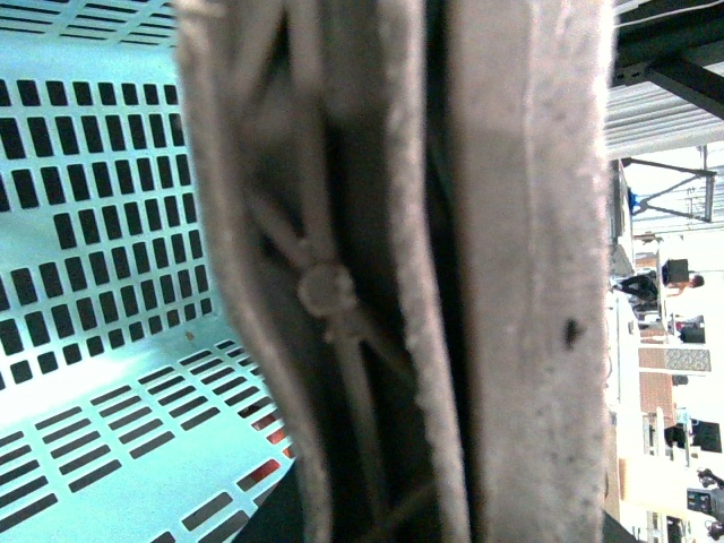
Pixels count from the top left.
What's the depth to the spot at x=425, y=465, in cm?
Somewhere near 6.3 centimetres.
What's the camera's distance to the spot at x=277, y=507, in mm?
The camera is 66 millimetres from the spot at x=277, y=507.
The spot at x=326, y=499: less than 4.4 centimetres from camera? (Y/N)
N
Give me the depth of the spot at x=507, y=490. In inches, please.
Somewhere near 2.4 inches.
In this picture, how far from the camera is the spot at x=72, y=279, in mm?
Roughly 110 millimetres.
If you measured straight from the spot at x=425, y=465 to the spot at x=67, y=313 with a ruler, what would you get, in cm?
Close to 9.6 centimetres.
